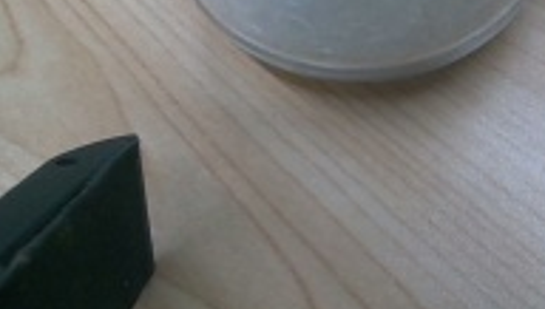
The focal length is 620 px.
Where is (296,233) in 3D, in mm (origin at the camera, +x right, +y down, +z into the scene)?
(5, 15, 122)

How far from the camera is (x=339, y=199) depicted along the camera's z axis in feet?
0.405

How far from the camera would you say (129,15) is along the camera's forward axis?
0.150 meters

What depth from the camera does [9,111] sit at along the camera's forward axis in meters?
0.142

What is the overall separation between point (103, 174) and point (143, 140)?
52 millimetres

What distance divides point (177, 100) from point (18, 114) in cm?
3.4

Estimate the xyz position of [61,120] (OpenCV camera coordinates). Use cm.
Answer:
(-4.4, -0.8, 14.0)

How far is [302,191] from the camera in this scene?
0.411 ft

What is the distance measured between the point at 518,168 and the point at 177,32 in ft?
0.270

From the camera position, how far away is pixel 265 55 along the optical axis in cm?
12.4

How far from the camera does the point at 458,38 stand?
11.8 centimetres

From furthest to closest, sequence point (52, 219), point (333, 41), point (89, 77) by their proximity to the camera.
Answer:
point (89, 77)
point (333, 41)
point (52, 219)

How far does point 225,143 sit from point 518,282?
6.5 centimetres

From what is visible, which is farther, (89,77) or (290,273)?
(89,77)

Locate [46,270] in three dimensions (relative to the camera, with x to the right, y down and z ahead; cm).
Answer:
(-2.4, 1.2, 7.1)

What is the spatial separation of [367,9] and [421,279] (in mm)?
51

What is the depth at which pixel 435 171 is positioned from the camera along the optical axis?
123mm

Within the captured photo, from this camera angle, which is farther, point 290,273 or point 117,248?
point 290,273

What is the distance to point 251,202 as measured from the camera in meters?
0.126

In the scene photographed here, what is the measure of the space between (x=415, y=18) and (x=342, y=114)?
29 mm

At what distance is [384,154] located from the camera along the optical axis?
0.414 feet

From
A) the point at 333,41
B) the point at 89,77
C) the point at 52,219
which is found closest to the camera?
the point at 52,219

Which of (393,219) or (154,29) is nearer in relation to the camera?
(393,219)
